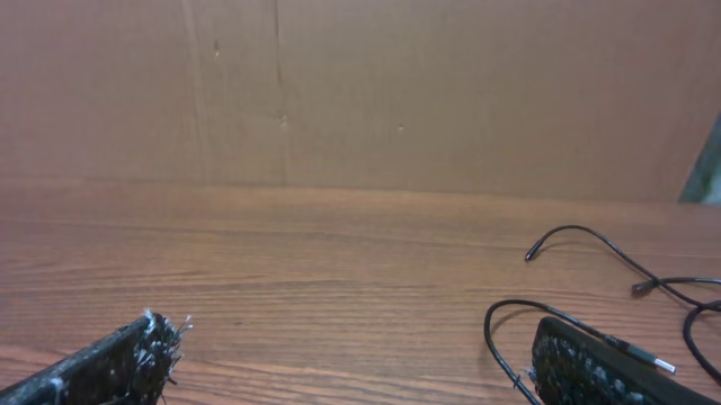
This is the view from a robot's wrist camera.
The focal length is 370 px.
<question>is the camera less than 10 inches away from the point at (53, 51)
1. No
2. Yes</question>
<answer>1</answer>
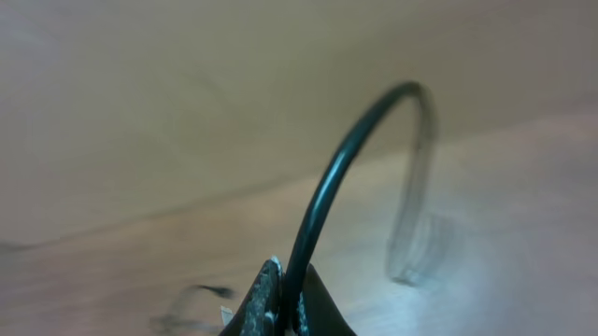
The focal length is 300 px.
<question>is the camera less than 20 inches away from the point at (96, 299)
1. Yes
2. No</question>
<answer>2</answer>
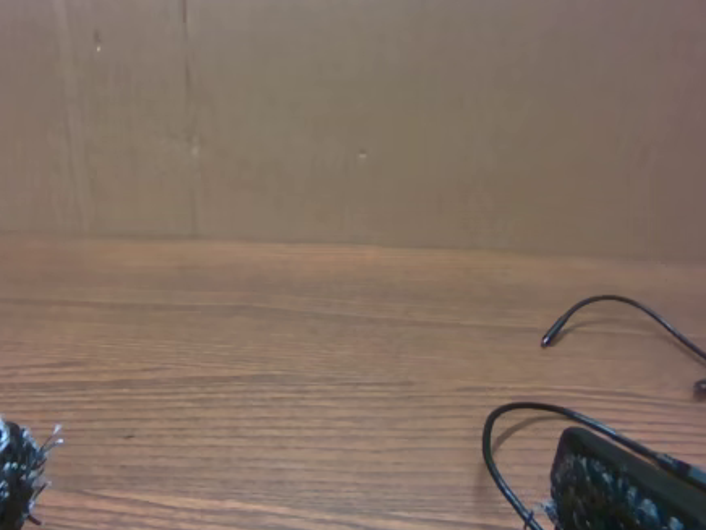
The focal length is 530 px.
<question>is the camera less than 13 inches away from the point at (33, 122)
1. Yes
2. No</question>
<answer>2</answer>
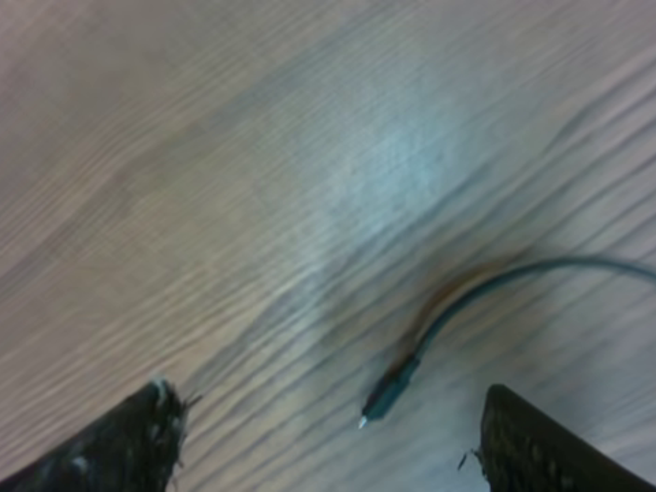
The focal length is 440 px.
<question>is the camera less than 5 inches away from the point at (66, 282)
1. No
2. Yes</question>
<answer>1</answer>
